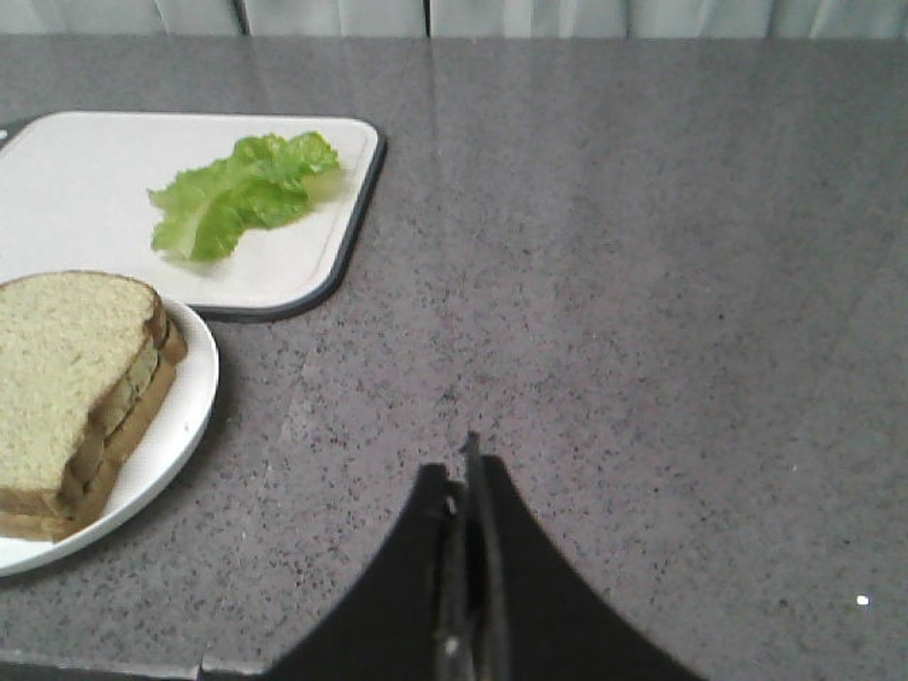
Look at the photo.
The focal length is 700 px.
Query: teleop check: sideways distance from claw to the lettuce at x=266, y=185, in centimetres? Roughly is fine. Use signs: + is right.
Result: -13
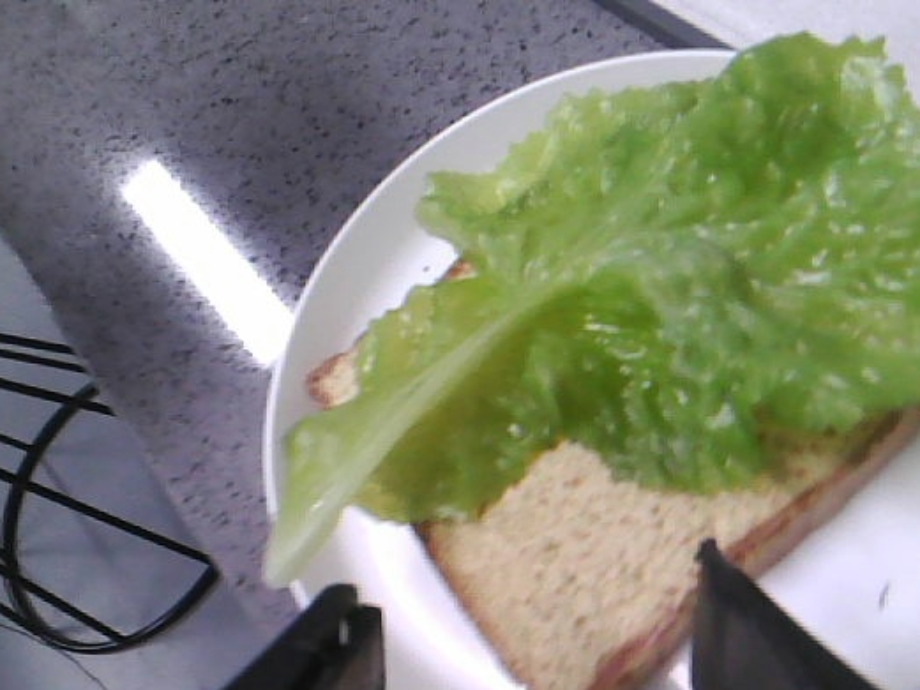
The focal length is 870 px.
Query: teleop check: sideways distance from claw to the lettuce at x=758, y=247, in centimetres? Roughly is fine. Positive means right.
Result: 5
